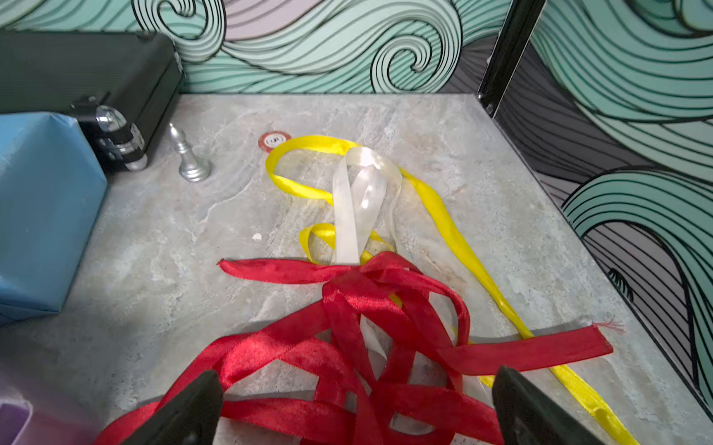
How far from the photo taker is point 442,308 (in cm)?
23.1

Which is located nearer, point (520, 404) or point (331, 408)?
point (520, 404)

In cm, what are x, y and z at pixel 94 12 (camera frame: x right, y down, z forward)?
(-34.5, -25.7, 36.2)

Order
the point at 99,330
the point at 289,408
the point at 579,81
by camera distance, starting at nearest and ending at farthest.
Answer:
the point at 289,408, the point at 99,330, the point at 579,81

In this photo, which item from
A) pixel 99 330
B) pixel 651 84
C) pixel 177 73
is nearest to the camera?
pixel 99 330

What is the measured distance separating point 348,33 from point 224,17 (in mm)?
176

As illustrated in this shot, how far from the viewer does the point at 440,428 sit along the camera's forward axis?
17.3 centimetres

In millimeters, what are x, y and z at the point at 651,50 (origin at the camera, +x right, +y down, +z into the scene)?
(286, -156, 277)

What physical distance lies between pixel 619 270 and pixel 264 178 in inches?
15.62

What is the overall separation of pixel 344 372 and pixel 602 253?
0.327 metres

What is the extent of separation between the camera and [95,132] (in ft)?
0.839

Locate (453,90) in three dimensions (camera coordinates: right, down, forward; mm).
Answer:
(170, -217, 497)

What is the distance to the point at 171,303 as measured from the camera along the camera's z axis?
212 millimetres

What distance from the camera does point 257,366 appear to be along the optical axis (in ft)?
0.585

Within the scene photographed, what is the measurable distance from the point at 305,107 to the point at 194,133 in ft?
0.497

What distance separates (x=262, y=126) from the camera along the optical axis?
0.370 metres

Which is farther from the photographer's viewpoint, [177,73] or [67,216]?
[177,73]

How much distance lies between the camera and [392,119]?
41.3 centimetres

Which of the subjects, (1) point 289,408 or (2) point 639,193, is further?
(2) point 639,193

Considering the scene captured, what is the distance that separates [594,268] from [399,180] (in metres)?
0.209

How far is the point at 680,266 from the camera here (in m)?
0.255

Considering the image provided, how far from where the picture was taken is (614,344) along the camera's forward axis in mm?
233

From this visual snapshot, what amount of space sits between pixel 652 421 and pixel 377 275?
0.217m
